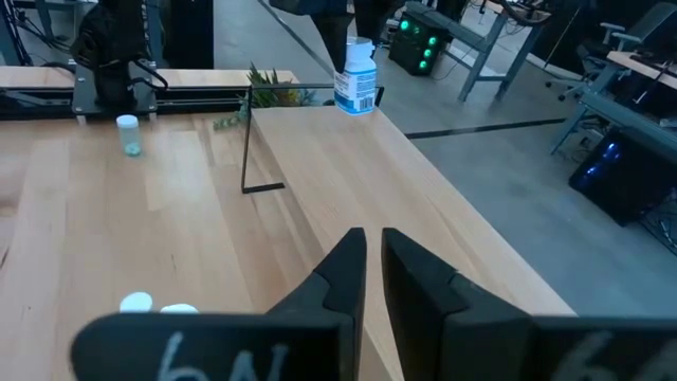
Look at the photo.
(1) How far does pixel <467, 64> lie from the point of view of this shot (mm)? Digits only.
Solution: 3404
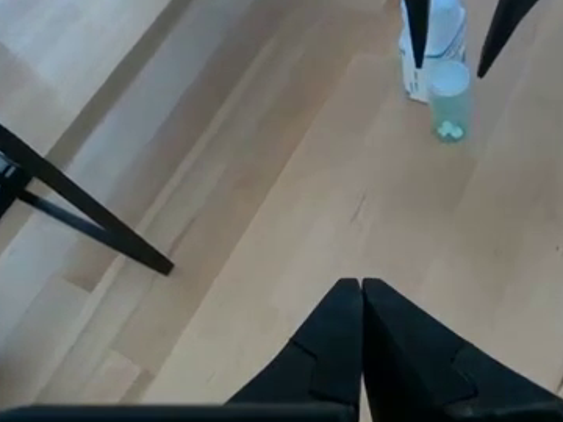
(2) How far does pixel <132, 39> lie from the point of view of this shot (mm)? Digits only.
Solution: 315
